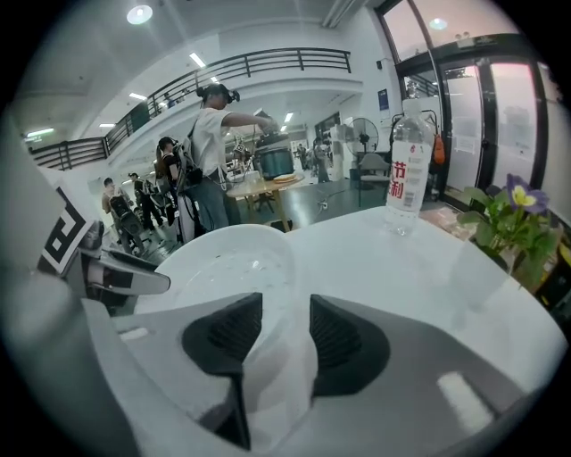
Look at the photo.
Operator: Camera-to-surface at (x=281, y=276) range (centimeters)? Format: JSON
Robot: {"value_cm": 16}
Operator: Estimate how far from the lens the surface at (x=347, y=203) is. Report lengths in centimeters. Format: JSON
Robot: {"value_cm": 210}
Operator: Where along the depth axis is the surface at (x=362, y=168), counting from the camera (centimeters)? Format: JSON
Robot: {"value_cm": 180}
